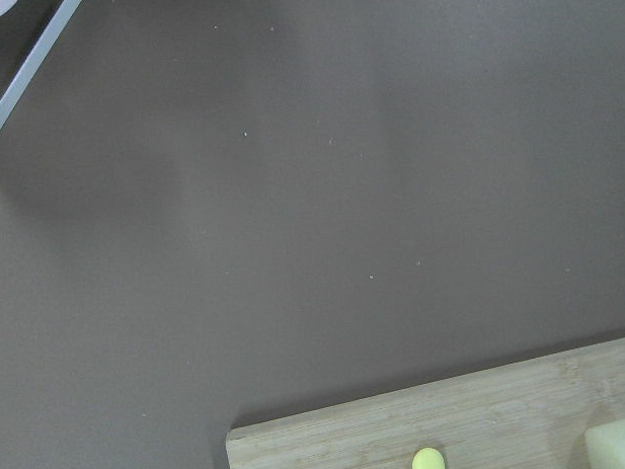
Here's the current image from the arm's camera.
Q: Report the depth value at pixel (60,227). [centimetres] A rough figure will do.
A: about 32 cm
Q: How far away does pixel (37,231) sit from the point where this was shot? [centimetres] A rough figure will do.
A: about 32 cm
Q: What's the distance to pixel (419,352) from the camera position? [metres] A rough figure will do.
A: about 0.34 m
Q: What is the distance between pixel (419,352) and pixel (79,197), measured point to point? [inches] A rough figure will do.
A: about 10 in
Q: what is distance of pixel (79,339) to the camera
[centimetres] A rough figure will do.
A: about 32 cm
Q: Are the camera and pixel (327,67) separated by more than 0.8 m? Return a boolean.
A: false
